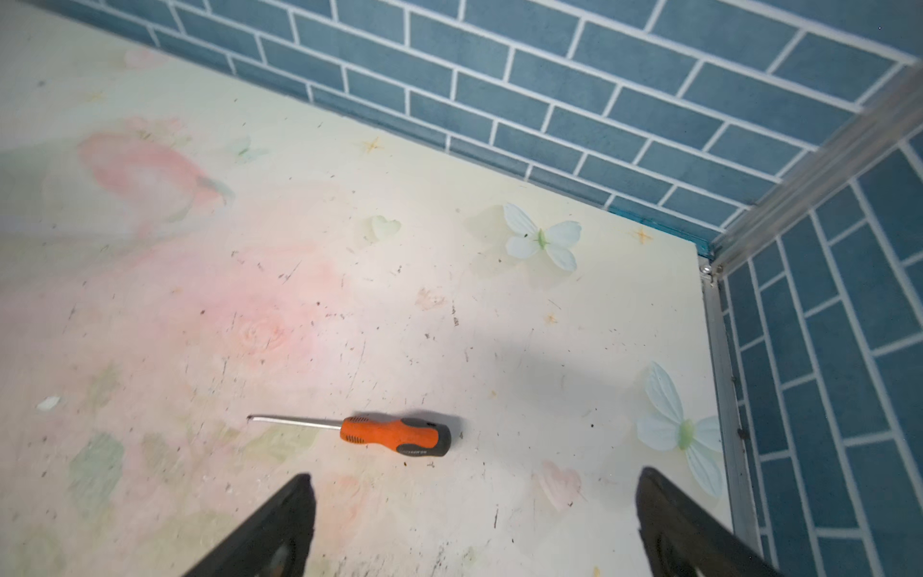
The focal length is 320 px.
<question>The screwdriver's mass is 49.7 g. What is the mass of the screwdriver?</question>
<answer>49.7 g</answer>
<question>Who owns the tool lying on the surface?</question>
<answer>I can't tell who owns it from the photo.</answer>
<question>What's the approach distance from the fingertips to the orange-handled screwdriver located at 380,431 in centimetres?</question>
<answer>11.7 cm</answer>
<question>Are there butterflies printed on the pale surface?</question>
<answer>Yes, the pale surface has butterflies printed on it.</answer>
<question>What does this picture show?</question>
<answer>A screwdriver with an orange and black handle lies on a pale, floral-and-butterfly-patterned surface beside blue brick-patterned walls, with two dark gripper fingers at the bottom edge.</answer>
